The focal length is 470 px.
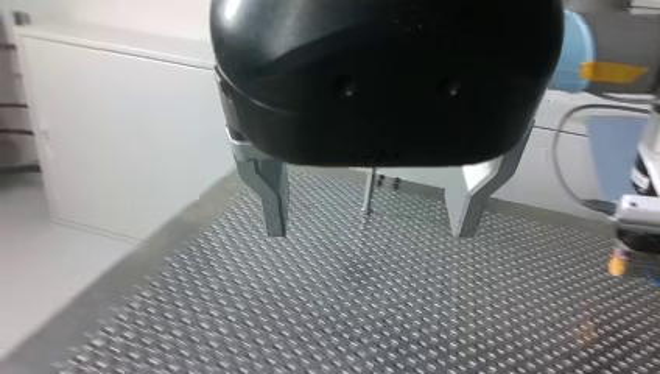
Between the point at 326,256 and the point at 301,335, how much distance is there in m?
0.15

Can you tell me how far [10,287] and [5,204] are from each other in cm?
58.3

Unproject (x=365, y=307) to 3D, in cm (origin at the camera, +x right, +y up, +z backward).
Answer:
(3.4, -12.1, -54.2)

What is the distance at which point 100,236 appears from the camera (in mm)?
1826

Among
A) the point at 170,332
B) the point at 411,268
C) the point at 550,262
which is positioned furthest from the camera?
the point at 550,262

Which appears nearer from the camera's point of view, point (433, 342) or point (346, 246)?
point (433, 342)

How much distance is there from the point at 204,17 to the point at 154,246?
1210 mm

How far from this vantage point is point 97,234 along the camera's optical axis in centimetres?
182.7

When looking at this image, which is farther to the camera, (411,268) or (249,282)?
(411,268)

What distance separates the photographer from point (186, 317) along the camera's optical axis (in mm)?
494

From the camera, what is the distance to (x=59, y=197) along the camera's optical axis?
1792 millimetres

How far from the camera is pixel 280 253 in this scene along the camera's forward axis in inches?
24.34

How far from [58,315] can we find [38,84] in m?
1.44

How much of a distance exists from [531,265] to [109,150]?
4.776 feet

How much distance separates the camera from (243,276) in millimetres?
566

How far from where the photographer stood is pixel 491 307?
1.868 ft

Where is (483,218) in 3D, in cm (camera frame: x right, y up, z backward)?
(24.3, -2.8, -77.7)

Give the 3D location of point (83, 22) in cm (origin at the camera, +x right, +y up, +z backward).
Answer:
(-90.0, 64.0, -169.5)

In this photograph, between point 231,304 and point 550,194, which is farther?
point 550,194

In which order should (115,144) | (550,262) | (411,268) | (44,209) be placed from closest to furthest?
(411,268)
(550,262)
(115,144)
(44,209)

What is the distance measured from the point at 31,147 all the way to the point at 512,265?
6.756ft

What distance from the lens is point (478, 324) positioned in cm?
54.1

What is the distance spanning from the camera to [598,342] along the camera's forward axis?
1.755 ft
